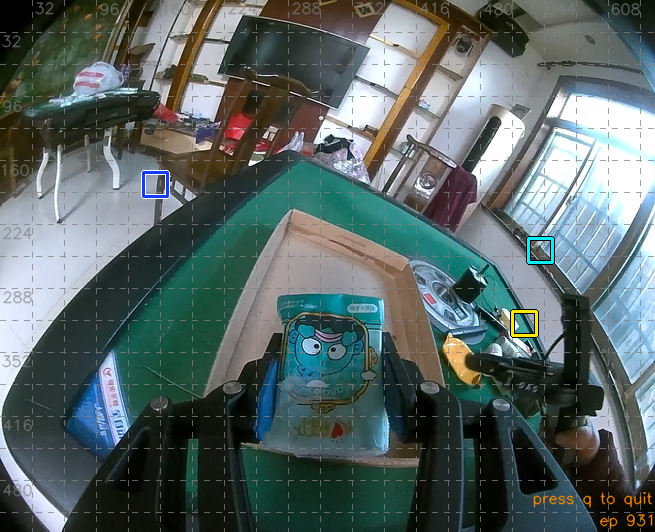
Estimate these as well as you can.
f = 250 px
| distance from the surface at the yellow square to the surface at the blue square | 218.2 cm |
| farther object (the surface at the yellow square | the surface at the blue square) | The surface at the blue square |
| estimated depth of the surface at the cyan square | 124.3 cm |
